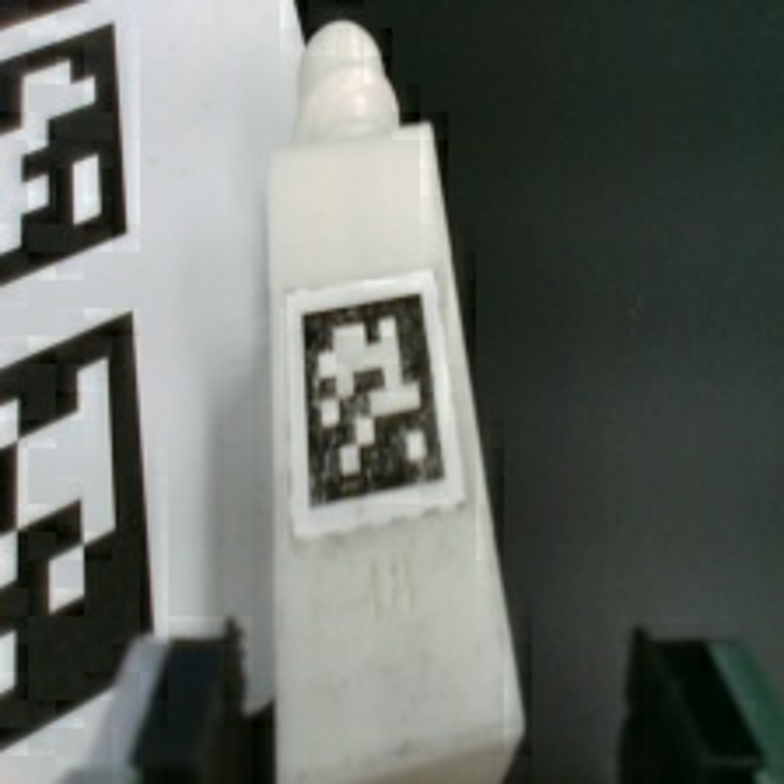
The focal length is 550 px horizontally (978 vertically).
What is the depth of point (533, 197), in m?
0.139
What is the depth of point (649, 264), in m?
0.133
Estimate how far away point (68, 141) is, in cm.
14.3
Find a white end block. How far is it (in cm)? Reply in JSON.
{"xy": [397, 663], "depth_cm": 7.0}
